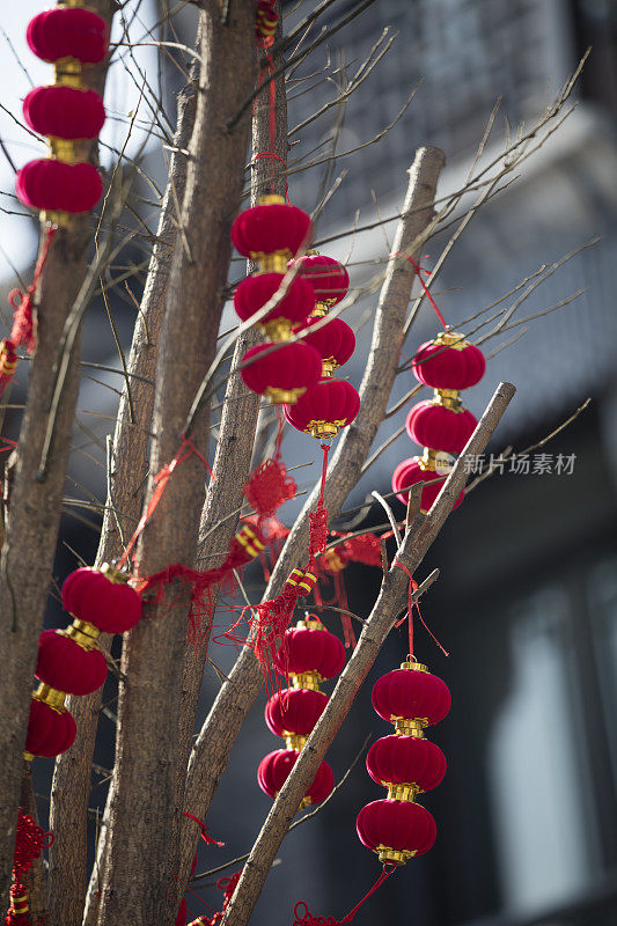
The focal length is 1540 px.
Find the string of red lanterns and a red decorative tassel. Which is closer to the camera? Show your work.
String of red lanterns: at (405, 764), depth ~ 111.5 cm
Red decorative tassel: at (205, 580), depth ~ 100.5 cm
Compare the depths: 100.5 < 111.5
Closer to the camera: red decorative tassel
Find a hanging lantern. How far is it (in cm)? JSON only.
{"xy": [59, 185], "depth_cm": 96.9}
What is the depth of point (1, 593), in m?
0.965
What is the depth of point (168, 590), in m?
1.003
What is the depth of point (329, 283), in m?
1.138
